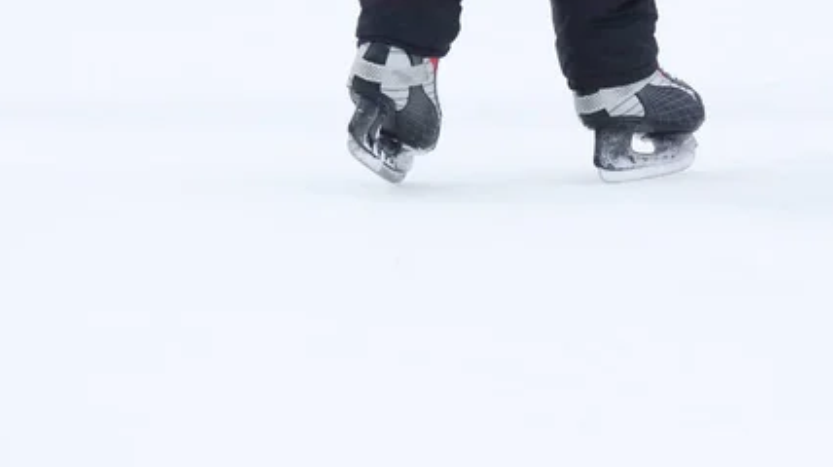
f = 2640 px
Point 106,292 has a depth from the camera of three hundred thirty-seven centimetres.
In the depth comparison of the skate boot near 392,109 and point 822,353, the closer one is point 822,353.
The straight-line distance between the ice skate blade near 647,170 and the skate boot near 392,109 is forty-five centimetres.
From the viewpoint of this photo, the ice skate blade near 647,170 is four hundred thirteen centimetres away.
From the lens, point 514,279 is about three hundred forty-seven centimetres away.
